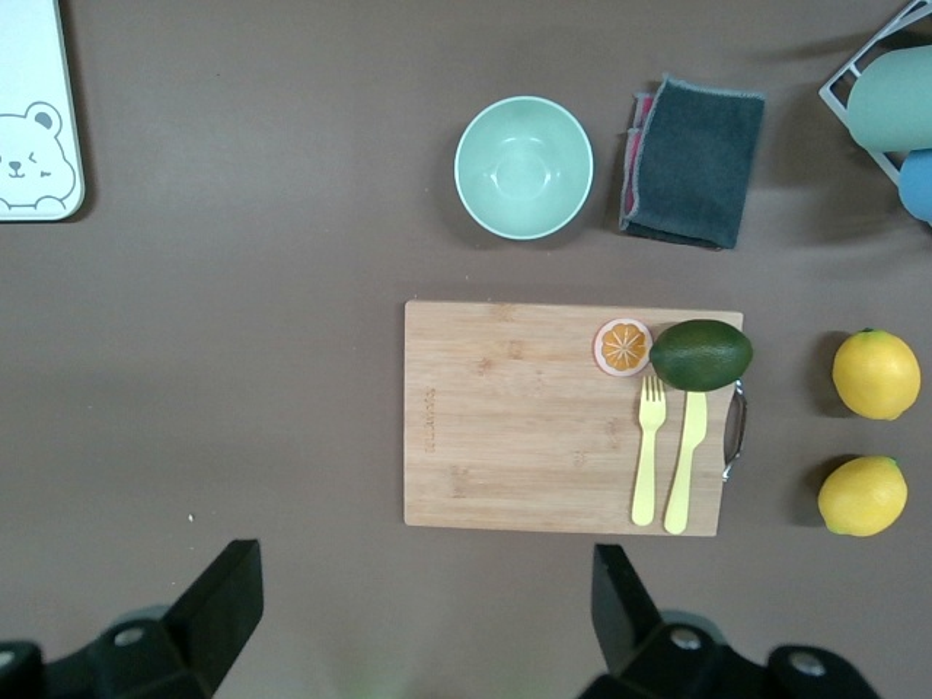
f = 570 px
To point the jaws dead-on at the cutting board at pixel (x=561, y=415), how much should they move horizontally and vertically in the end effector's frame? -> 10.6 cm right / 5.0 cm down
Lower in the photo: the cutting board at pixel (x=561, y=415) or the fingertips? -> the fingertips
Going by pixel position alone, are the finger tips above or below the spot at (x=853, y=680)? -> above
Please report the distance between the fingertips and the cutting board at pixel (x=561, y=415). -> 41.4 cm
